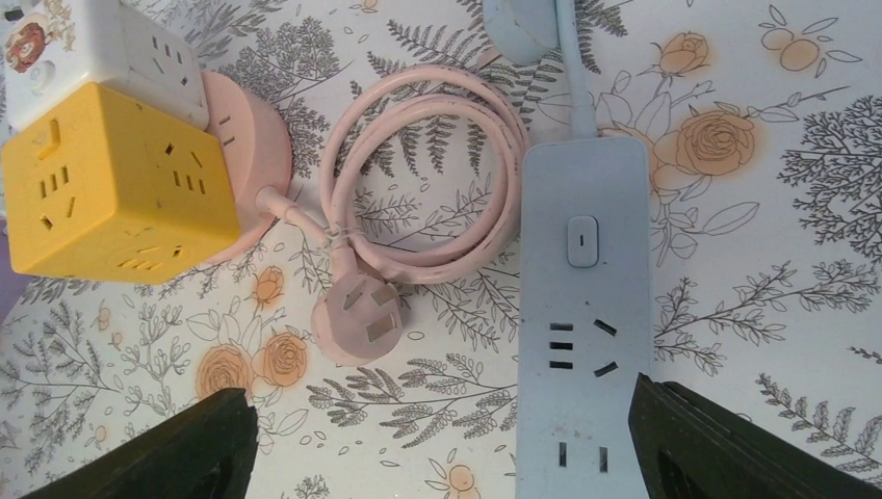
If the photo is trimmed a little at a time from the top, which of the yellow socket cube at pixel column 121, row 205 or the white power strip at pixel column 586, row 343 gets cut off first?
The yellow socket cube.

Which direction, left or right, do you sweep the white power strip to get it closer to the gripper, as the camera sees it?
Left.

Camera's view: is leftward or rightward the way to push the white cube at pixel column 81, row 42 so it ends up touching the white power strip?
Rightward.

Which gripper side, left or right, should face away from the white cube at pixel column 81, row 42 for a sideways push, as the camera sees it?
Right.

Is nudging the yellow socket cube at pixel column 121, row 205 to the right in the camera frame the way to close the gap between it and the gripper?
Yes.

